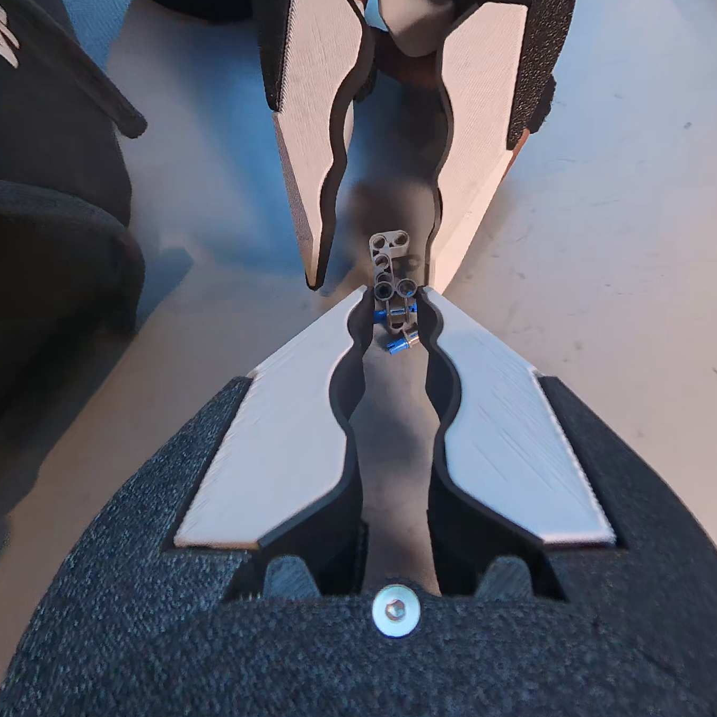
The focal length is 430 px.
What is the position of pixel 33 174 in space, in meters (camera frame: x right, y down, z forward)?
(-0.117, -0.069, 0.167)

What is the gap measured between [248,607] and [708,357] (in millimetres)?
188

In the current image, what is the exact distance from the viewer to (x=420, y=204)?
197 mm

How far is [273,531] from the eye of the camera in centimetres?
6.7

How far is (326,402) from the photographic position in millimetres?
89

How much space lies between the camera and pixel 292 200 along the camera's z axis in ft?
0.528

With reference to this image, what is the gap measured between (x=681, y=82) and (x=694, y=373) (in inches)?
6.34

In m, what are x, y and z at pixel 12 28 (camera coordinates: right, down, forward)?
(-0.122, -0.120, 0.161)

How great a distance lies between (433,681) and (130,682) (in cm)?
3.2

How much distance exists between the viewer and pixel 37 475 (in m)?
0.183

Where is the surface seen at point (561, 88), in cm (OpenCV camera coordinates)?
(11.0, -14.4, 20.7)

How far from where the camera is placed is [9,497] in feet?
0.596

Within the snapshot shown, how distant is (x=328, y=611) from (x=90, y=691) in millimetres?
27

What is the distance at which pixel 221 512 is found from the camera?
0.071m

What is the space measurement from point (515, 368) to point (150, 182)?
0.208 m

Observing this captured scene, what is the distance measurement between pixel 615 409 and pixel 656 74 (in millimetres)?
186

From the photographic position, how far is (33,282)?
161 millimetres

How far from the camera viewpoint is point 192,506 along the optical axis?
0.072 m
